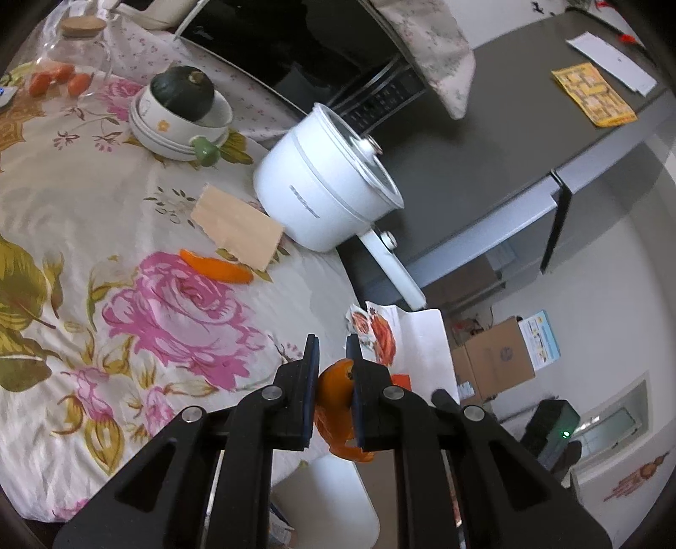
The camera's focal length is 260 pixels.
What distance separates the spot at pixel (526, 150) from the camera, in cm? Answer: The spot at pixel (526, 150) sits about 42.7 centimeters away.
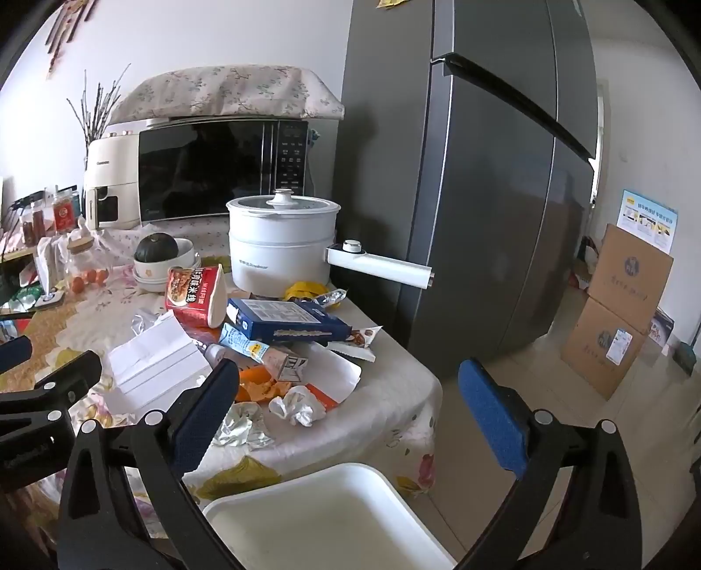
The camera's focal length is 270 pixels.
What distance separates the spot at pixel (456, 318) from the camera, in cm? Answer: The spot at pixel (456, 318) sits about 61.5 centimeters away.
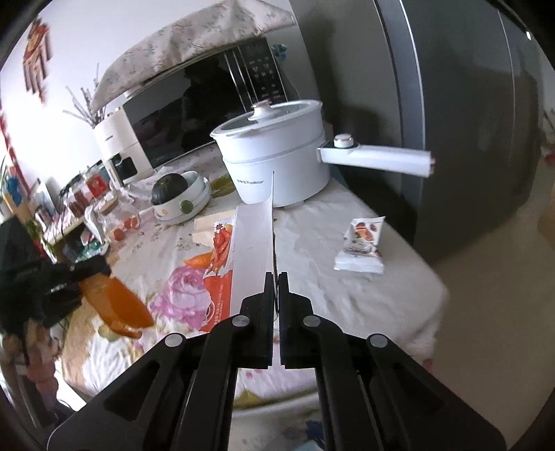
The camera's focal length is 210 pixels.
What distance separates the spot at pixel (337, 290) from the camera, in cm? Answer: The spot at pixel (337, 290) sits about 25.7 centimeters away.
